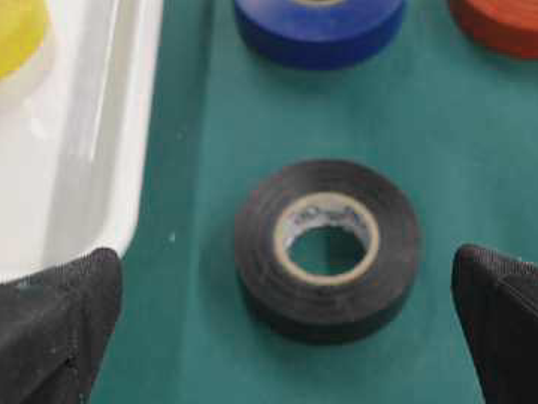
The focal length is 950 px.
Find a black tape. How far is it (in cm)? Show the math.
Position in the image: (339, 311)
Opposite edges: (235, 251), (419, 251)
Size in the image = 419 - 235 = 184 px
Physical size ≈ 6.4 cm
Depth = focal length * physical size / size in the image = 950 * 6.4 / 184 = 33.0 cm
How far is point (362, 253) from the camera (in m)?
0.347
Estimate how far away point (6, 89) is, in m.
0.390
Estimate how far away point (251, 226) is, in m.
0.338
